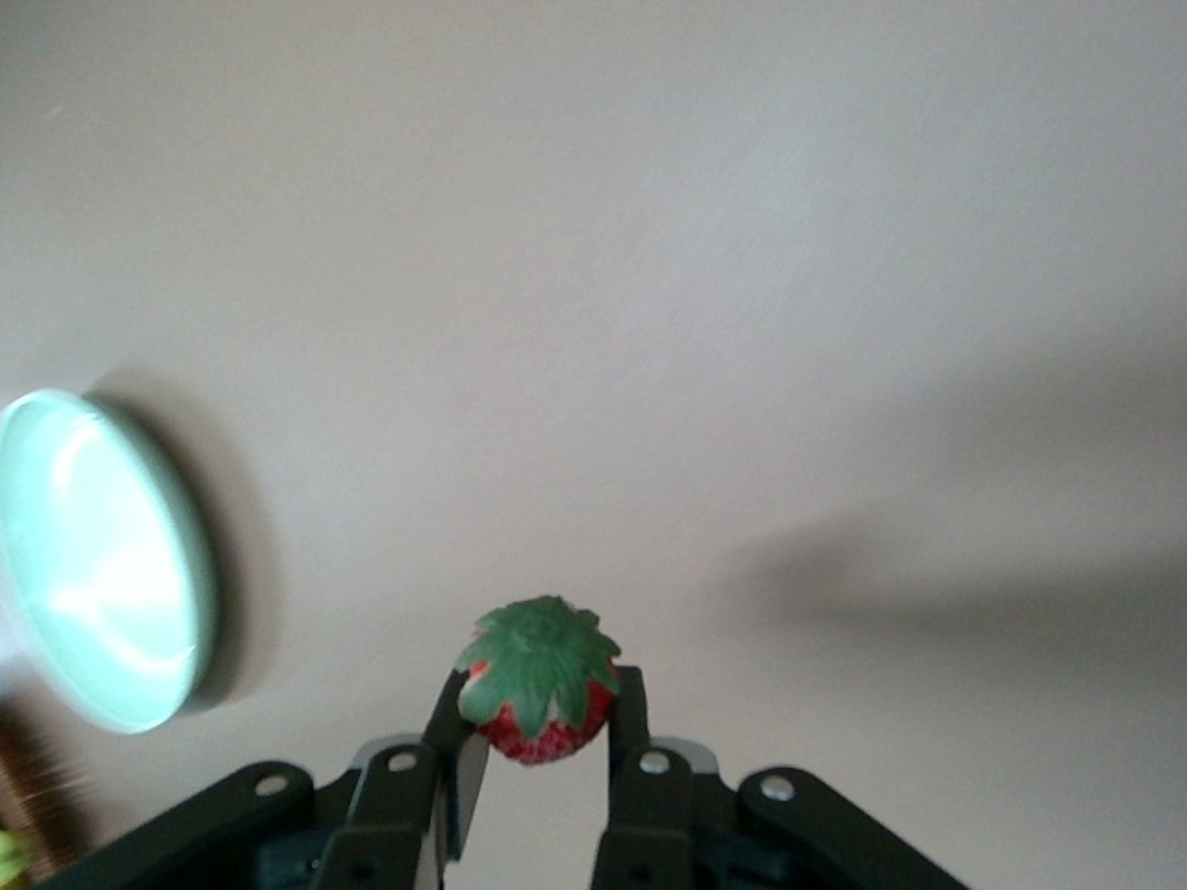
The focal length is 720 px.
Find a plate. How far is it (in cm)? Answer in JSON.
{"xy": [108, 566], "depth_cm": 42.6}
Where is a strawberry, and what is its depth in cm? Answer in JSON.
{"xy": [542, 686], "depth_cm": 14.3}
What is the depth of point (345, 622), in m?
0.347
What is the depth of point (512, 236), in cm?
26.2
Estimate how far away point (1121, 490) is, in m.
0.188
